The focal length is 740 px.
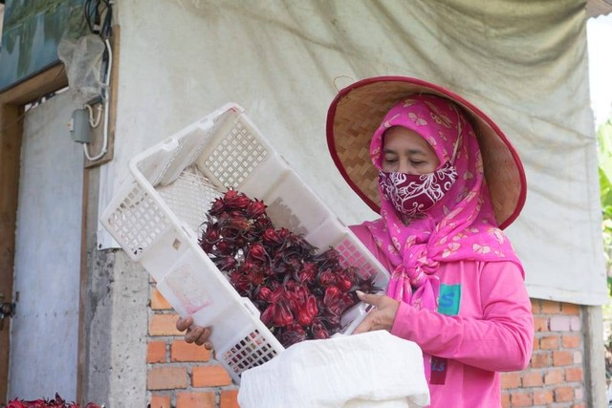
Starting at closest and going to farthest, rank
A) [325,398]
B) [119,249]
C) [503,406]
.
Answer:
[325,398]
[119,249]
[503,406]

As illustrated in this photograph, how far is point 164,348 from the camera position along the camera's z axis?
8.91 feet

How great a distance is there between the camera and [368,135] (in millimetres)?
2299

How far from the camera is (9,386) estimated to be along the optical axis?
3.49 meters

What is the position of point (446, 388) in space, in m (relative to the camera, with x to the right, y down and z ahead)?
(0.34, 0.45, 1.80)

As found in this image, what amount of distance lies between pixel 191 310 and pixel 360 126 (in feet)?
2.99

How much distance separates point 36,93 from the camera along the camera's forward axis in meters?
3.42

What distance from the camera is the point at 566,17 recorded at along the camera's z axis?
4.86 metres

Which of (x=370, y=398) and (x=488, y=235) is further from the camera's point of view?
(x=488, y=235)

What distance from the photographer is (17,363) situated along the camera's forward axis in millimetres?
3438

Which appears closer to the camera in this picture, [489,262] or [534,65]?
[489,262]

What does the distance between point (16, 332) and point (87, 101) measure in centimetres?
131

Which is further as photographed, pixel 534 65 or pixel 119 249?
pixel 534 65

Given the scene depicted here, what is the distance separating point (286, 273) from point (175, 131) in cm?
124

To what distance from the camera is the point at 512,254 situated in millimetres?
1854

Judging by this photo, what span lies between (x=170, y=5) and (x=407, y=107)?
4.28 ft

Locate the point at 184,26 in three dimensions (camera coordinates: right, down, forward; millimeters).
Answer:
(-478, -698, 2900)

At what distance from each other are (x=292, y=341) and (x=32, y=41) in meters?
2.35

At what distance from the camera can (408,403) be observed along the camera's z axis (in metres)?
1.53

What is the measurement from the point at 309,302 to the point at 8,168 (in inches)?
95.7

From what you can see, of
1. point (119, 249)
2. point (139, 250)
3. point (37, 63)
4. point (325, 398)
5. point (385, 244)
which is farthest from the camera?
point (37, 63)

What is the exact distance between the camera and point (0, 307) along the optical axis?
3.47 meters

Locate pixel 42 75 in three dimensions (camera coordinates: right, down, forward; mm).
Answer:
(-1173, -571, 3291)
